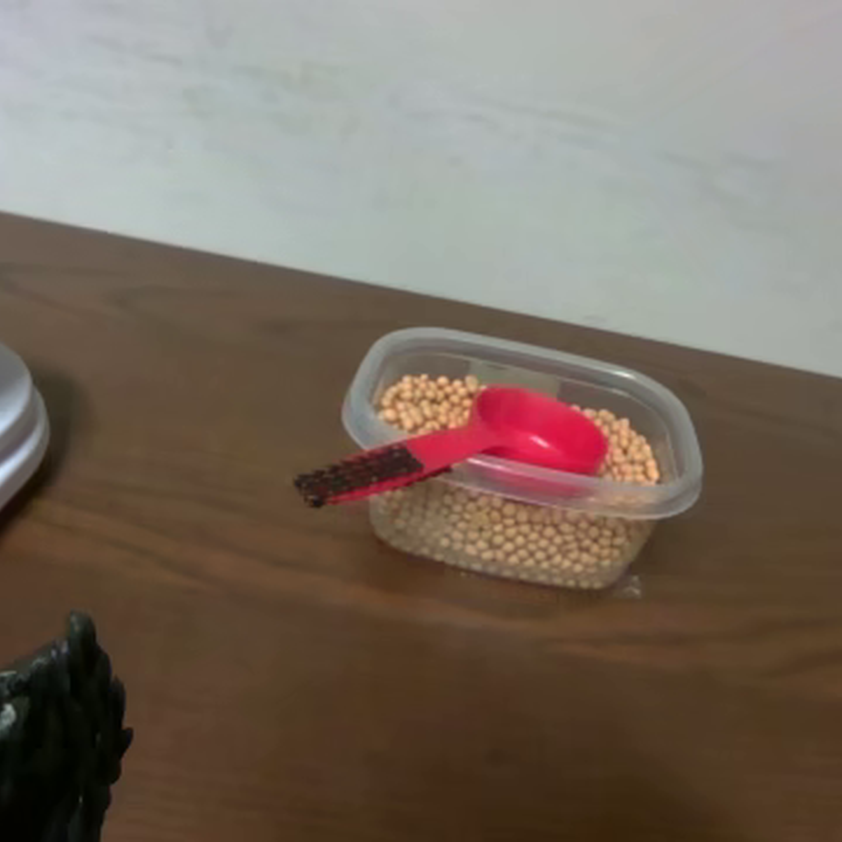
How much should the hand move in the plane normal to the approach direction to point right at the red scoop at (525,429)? 0.8 inches right and 3.1 inches down
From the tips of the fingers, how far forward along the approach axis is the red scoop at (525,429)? ~9.7 inches
